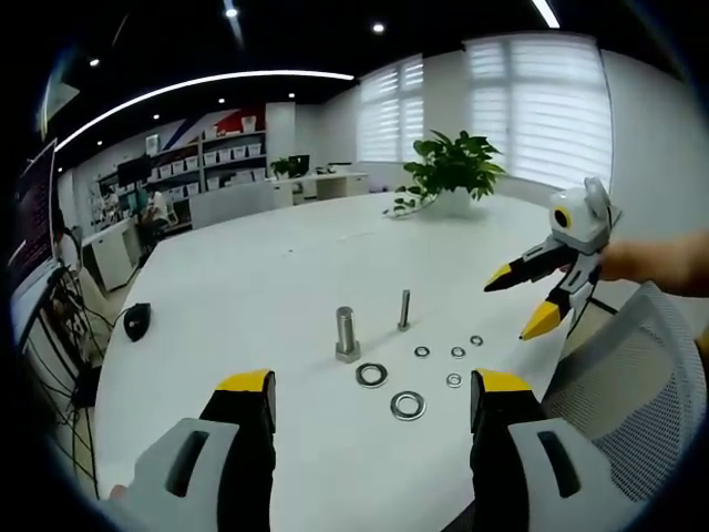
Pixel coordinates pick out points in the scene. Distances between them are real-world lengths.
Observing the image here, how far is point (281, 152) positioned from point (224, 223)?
11.949ft

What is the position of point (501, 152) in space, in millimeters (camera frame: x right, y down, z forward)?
(1410, -1232, 1904)

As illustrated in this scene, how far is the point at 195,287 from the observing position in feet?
1.334

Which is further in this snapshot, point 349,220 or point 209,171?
point 209,171

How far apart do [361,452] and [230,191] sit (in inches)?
41.99

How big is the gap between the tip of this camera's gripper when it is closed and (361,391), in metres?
0.129

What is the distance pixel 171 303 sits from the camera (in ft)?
1.154

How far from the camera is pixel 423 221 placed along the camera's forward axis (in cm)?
82.1

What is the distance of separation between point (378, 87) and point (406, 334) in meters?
4.012

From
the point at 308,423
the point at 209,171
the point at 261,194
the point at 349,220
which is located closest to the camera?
the point at 308,423

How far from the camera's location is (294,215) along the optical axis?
91.0 cm

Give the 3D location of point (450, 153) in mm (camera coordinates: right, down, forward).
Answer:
(348, -481, 828)

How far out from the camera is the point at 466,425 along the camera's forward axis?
17.8cm

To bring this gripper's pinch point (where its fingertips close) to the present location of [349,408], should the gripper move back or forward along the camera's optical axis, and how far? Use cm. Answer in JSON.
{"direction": "forward", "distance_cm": 9.0}

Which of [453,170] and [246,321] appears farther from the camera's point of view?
[453,170]

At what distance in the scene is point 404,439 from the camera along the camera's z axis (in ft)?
0.565

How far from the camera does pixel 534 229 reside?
0.787 m

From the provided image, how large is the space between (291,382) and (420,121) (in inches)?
128.32

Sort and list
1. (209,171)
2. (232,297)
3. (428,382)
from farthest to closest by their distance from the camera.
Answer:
(209,171)
(232,297)
(428,382)

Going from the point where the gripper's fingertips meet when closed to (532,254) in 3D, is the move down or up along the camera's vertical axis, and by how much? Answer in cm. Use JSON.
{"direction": "up", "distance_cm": 8.1}

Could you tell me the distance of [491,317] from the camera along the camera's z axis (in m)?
0.326

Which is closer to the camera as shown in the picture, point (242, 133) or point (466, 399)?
point (466, 399)

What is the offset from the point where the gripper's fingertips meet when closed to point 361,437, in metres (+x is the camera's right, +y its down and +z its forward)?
(-0.007, 0.093, 0.061)

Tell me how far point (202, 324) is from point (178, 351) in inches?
2.71

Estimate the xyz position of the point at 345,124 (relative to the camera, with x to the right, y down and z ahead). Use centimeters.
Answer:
(-37.8, -276.8, 379.9)

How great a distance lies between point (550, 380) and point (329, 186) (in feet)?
9.611

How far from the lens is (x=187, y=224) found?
102.27 inches
